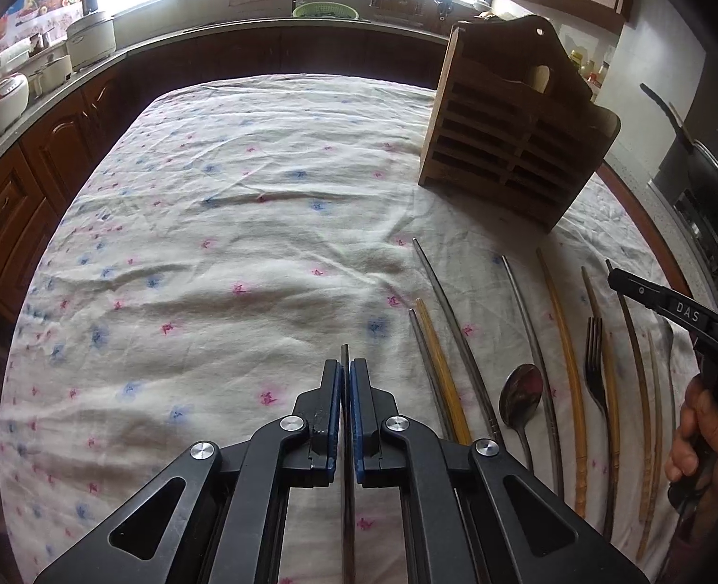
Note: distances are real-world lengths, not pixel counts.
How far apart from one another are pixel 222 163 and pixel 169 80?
1.238 m

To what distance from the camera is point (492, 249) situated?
0.204 m

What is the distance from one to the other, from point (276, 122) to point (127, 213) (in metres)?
0.178

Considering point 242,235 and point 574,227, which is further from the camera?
point 574,227

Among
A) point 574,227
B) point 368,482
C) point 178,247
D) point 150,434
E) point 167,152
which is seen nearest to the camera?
point 368,482

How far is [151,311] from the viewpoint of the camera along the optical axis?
0.137 metres

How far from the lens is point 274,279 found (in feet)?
0.527

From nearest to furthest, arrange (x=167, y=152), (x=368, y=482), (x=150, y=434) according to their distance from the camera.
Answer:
(x=368, y=482), (x=150, y=434), (x=167, y=152)

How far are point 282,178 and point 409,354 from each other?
0.528ft

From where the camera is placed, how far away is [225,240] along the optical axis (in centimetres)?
17.1

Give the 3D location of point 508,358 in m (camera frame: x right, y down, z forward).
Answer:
(0.091, 0.040, 0.157)

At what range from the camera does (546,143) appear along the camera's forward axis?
0.564 feet

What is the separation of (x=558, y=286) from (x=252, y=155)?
11.16 inches

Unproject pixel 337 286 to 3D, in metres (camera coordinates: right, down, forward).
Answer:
(-0.012, -0.003, 0.164)

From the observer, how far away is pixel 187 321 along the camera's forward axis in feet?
0.454

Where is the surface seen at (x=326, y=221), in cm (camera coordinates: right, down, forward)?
(-2.2, -4.8, 19.2)

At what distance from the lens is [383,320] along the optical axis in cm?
15.7

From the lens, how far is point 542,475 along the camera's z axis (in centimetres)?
11.9

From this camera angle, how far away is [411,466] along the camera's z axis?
60 mm

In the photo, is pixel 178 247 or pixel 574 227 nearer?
pixel 178 247

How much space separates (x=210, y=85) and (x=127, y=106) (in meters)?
1.056

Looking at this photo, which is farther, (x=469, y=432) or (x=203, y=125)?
(x=203, y=125)

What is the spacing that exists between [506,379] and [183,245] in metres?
0.217
